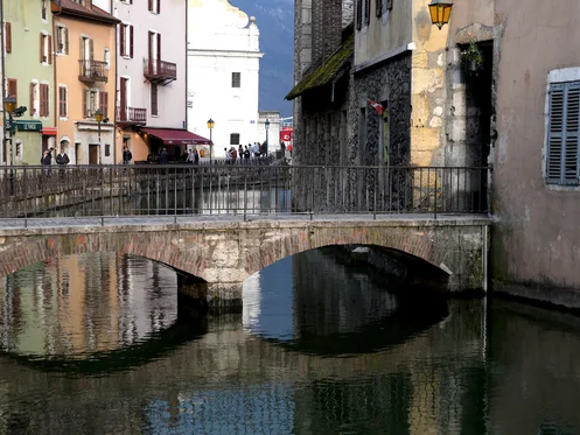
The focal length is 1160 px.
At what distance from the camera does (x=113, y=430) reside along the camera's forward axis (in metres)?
11.2

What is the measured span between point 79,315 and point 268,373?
4427 mm

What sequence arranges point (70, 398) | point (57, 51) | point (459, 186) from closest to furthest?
1. point (70, 398)
2. point (459, 186)
3. point (57, 51)

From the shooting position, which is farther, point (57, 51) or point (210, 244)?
point (57, 51)

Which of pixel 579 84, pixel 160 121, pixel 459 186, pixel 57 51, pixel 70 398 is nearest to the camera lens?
pixel 70 398

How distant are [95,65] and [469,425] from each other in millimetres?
42594

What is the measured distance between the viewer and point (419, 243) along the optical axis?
1781cm

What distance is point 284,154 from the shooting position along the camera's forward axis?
232 feet

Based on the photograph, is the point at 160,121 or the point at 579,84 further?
the point at 160,121

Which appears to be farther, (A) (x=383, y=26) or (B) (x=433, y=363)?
(A) (x=383, y=26)

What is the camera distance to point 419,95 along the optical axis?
19697mm

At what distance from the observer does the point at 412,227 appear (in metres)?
17.7

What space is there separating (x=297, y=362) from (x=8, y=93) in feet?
96.6

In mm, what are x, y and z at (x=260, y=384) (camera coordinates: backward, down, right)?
(-13356, 1924, -336)

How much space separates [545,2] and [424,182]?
12.6 feet

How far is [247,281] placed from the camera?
2139 cm

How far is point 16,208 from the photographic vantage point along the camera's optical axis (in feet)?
55.5

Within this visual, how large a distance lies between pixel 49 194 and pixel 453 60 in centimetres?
710

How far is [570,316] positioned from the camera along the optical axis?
1622 centimetres

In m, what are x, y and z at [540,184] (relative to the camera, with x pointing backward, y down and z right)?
(-17.25, -0.49, 3.73)

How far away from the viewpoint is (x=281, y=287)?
2098 centimetres

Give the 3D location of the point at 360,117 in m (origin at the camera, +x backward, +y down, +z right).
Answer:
(-25.36, -2.19, 1.53)

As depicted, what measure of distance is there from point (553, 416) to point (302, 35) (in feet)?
83.6
